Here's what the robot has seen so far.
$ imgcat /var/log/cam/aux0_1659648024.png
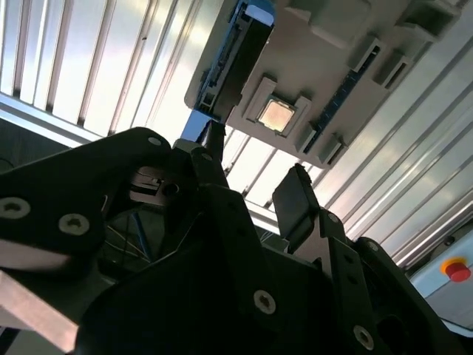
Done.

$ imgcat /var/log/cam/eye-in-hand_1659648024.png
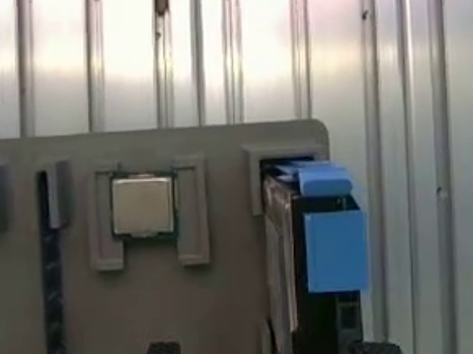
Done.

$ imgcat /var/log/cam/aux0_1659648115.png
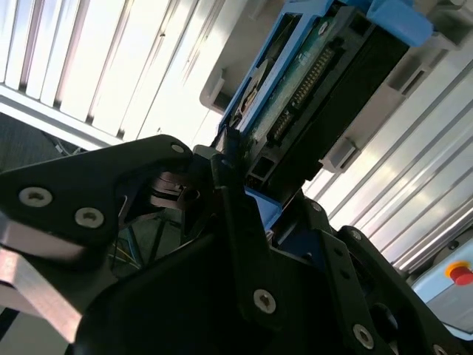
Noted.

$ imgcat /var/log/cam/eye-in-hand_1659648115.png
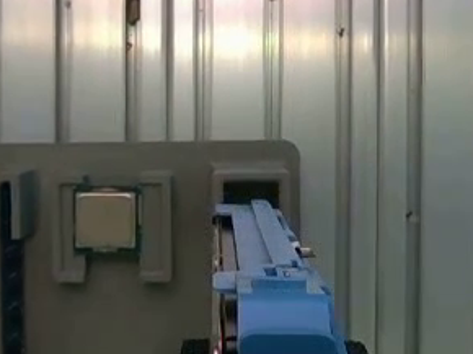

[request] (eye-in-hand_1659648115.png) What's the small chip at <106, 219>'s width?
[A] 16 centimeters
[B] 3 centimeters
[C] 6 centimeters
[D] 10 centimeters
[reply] [B]
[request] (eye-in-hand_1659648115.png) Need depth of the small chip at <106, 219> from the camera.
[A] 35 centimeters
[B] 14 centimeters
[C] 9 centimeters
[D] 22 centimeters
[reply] [A]
